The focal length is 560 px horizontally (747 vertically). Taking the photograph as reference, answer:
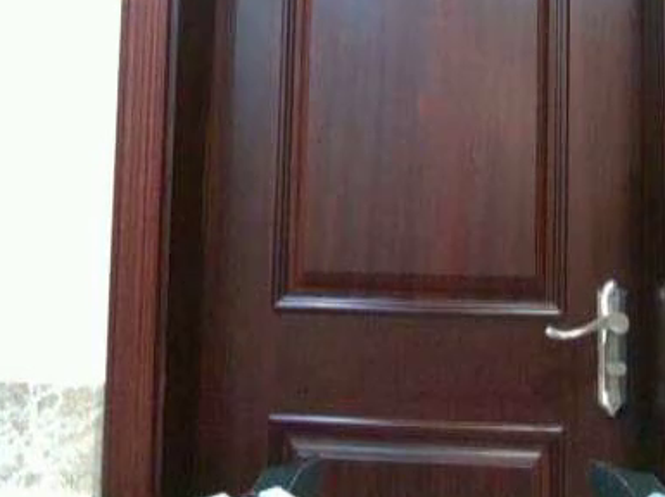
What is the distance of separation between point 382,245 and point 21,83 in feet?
1.82

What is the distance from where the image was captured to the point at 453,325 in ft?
2.72

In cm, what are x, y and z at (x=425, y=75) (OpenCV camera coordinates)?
(15.0, -20.4, 87.7)

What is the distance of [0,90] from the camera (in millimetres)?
917

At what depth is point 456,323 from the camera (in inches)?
32.59

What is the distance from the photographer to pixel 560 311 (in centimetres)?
79.4

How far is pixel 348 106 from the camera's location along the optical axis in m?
0.90

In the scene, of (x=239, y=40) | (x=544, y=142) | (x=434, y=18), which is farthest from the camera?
(x=239, y=40)

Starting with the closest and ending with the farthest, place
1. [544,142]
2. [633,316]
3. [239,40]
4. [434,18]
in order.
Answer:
[633,316]
[544,142]
[434,18]
[239,40]

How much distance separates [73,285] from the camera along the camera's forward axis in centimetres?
85.9

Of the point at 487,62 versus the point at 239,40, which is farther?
the point at 239,40

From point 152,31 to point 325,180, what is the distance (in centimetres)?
28.4

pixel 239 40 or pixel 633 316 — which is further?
pixel 239 40

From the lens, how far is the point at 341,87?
0.91 metres

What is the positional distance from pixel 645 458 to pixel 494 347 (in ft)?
0.80

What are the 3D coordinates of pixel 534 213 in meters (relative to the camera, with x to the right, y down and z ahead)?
(0.308, -0.042, 0.817)

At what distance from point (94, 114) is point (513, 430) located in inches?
27.64

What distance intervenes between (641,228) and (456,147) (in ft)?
0.96

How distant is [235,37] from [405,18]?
273mm

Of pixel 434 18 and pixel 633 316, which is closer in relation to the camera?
pixel 633 316

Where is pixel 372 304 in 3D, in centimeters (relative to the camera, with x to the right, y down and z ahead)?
(6.5, 6.4, 85.9)

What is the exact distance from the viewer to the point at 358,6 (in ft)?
3.00

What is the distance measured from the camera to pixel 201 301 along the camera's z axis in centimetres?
90.9
